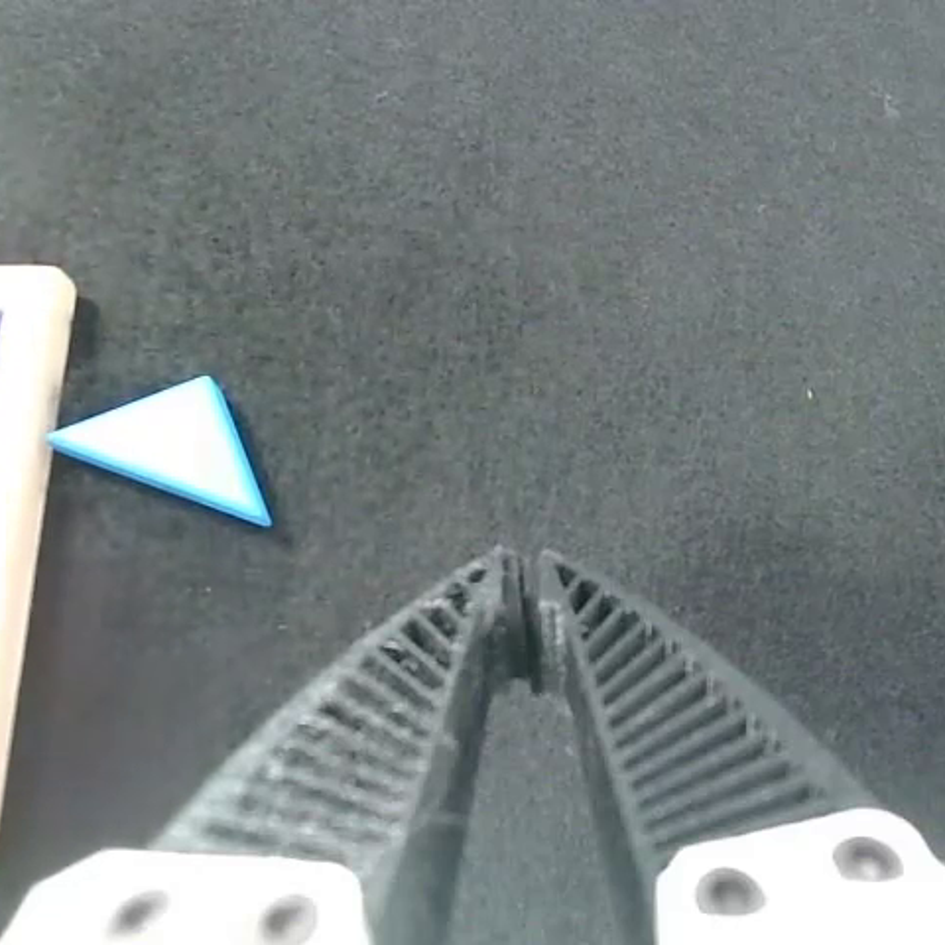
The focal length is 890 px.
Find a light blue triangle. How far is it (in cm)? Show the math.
Pixel: (174, 449)
Edge pixels: (156, 489), (197, 378)
Apparent span = sqrt((197 - 156)**2 + (489 - 378)**2) = 118 px
Real span ~ 2.4 cm
Distance from the camera = focal length * real span / apparent span = 890 * 2.4 / 118 = 18.1 cm
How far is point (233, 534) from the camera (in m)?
0.183
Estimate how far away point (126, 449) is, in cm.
18.0
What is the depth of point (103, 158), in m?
0.210
